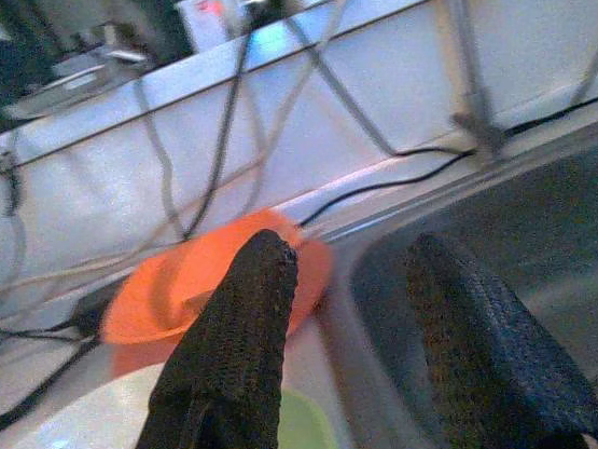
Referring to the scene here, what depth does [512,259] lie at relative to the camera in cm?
50.4

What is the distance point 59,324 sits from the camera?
0.52 meters

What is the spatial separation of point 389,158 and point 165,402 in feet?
1.71

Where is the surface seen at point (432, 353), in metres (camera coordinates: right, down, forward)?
(0.026, 0.025, 0.082)

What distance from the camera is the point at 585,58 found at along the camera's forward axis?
543mm

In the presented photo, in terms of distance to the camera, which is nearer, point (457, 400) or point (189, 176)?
point (457, 400)

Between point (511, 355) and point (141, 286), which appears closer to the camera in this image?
point (511, 355)

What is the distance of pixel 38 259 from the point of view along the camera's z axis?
1.751 ft

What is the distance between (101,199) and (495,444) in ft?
1.74

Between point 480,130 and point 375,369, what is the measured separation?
0.996ft

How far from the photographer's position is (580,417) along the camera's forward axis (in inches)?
2.12

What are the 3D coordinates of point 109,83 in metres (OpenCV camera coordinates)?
(-0.189, -0.140, 0.438)

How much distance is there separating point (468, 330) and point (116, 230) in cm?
52.7

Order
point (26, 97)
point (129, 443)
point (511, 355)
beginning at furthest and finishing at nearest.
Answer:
point (26, 97), point (129, 443), point (511, 355)

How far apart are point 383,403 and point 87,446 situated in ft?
0.55

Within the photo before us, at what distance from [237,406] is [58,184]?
1.729 feet

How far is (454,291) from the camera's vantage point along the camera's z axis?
0.07 m

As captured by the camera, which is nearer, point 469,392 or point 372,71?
point 469,392

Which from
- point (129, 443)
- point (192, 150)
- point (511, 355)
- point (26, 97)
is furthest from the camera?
point (192, 150)

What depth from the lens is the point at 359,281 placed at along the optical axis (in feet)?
1.40

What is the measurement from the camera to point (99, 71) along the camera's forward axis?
16.76 inches

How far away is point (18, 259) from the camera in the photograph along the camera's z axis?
53.0 cm

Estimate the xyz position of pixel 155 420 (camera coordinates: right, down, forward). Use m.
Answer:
(-0.020, 0.027, 0.061)
